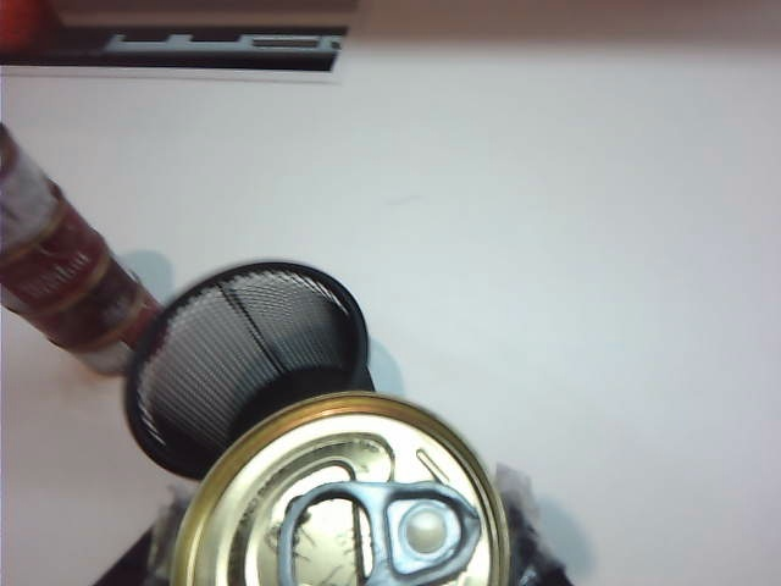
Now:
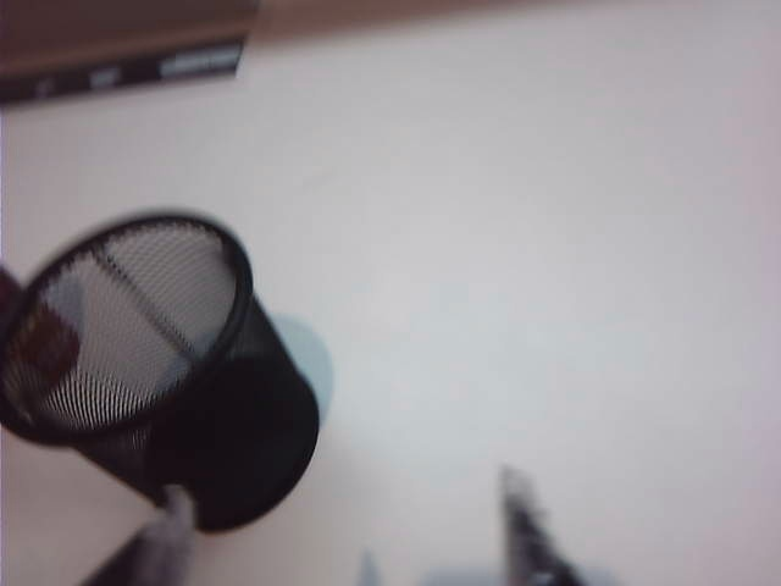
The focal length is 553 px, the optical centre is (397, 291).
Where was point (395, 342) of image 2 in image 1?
[461, 381]
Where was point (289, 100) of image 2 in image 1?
[382, 108]
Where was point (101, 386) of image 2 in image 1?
[208, 394]
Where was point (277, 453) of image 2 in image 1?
hidden
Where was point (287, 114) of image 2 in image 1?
[379, 123]
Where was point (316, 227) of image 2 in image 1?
[397, 250]
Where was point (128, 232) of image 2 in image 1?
[252, 275]
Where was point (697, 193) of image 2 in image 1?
out of view
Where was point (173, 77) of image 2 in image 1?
[271, 62]
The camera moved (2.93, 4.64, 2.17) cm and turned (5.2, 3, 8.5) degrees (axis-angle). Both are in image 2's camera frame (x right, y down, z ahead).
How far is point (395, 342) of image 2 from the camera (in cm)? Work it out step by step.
Same point in image 1: (461, 381)
Lens distortion: small
Corrected for the turn = (461, 381) rotated by (-5.2, -3, -8.5) degrees = (449, 424)
Disparity in y = 424 - 342 = 82 px
Pixels from centre = 424 - 291 = 133 px
Depth = (focal length × move down - pixels from centre × move ahead) / disparity = (553 × 4.64 - 133 × 2.17) / 82 = (2565.92 - 288.61) / 82 = 2277.31 / 82 = 27.8 cm
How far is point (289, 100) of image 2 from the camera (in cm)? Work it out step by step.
Same point in image 1: (382, 108)
Lens distortion: small
Corrected for the turn = (382, 108) rotated by (-5.2, -3, -8.5) degrees = (331, 168)
Disparity in y = 168 - 100 = 68 px
Pixels from centre = 168 - 291 = -123 px
Depth = (focal length × move down - pixels from centre × move ahead) / disparity = (553 × 4.64 - (-123) × 2.17) / 68 = (2565.92 - (-266.91)) / 68 = 2832.83 / 68 = 41.7 cm
